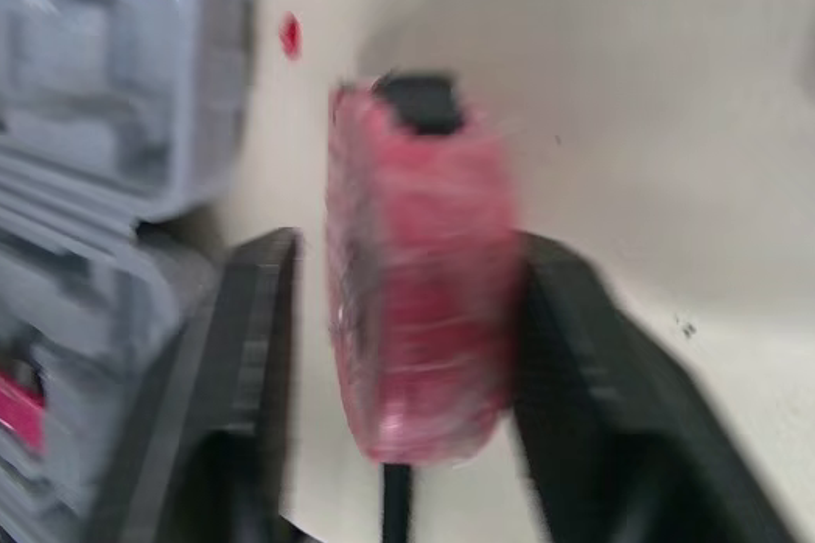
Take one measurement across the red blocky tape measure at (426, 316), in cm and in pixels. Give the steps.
True size ≈ 5.7 cm
Endpoints: (420, 77), (431, 463)
Size in the image = √((431 − 420)² + (463 − 77)²) = 386 px
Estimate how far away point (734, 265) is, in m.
0.093
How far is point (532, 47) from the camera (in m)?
0.106
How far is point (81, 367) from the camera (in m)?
0.178
